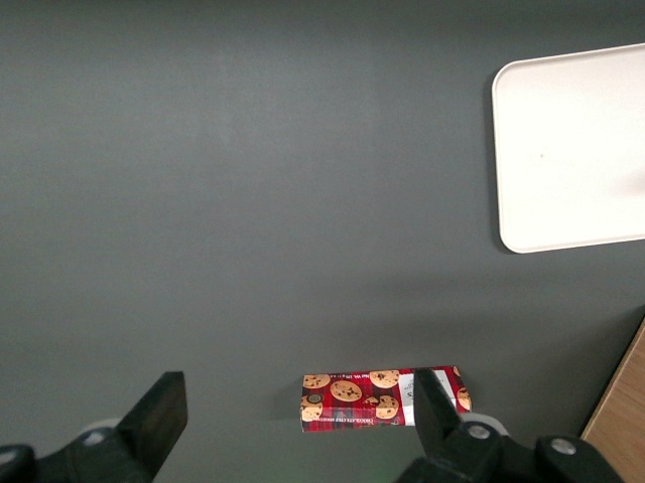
Could you tell me how far apart the surface at <335, 192> and the box located at <382, 397> really are? [cm] Number only.
30.5
Can you tell me whether the surface at <605, 39> or the surface at <65, 286> is closer to the camera?
surface at <605, 39>
depth from camera for the box located at <382, 397>
[cm] Number only.
56.4
